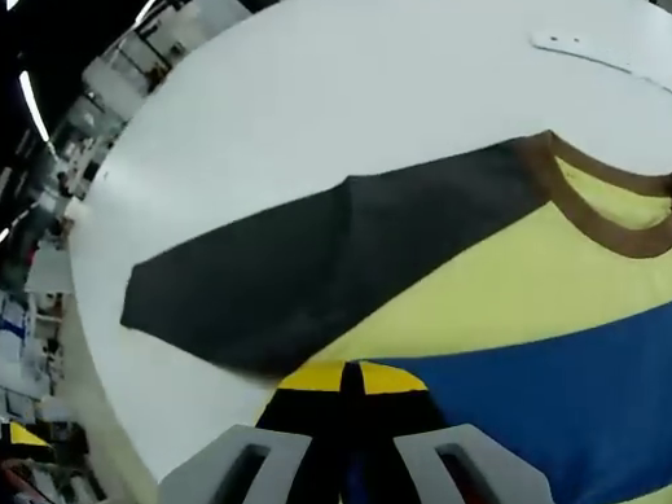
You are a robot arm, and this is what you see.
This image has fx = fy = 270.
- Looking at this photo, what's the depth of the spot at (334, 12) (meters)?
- 0.391 m
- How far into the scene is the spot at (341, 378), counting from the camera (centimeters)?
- 9.0 cm
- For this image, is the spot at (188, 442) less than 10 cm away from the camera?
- no
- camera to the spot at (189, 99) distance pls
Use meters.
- 0.519 m
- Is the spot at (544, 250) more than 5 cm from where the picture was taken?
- yes
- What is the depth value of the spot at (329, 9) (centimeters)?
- 41.3 cm
